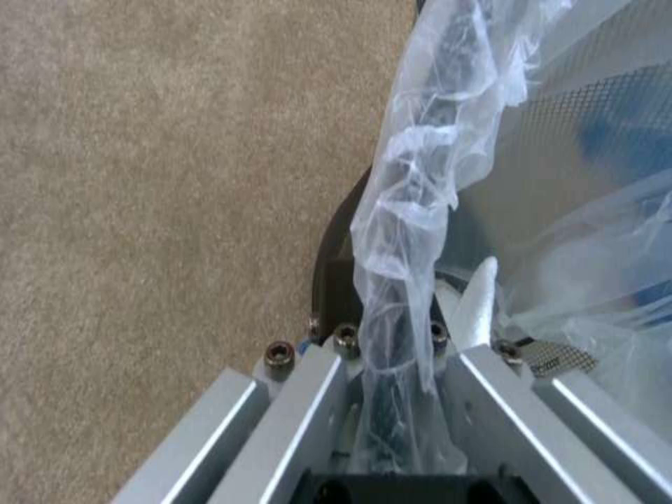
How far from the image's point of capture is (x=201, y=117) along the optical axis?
0.40m

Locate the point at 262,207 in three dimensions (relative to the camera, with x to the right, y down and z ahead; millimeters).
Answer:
(-84, -41, 398)

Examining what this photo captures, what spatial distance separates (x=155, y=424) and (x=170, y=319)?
0.08m

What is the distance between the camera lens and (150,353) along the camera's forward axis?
34.6 cm

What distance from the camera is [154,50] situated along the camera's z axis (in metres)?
0.41

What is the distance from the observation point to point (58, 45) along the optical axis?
15.25 inches

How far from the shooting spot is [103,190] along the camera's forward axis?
0.37 m

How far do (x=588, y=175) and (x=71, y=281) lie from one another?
0.45m

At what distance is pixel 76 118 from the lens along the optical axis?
376mm

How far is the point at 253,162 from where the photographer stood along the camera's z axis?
406 millimetres

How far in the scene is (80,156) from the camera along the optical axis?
36.9cm

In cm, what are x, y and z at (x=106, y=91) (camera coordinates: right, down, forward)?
(-26.3, -14.1, 38.7)

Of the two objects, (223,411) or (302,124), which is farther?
(302,124)

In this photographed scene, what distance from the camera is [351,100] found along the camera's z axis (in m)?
0.45

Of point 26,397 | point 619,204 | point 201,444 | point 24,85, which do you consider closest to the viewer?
point 201,444

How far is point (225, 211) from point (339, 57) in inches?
8.65

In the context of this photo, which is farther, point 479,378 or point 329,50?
point 329,50

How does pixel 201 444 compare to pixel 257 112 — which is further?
pixel 257 112

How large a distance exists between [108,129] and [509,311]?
43.1 cm

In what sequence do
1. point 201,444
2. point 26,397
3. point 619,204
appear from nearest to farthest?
point 201,444 → point 619,204 → point 26,397

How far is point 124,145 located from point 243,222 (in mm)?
148

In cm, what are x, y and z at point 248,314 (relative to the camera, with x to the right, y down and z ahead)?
(-9.5, 4.9, 37.1)

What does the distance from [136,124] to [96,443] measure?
255 mm
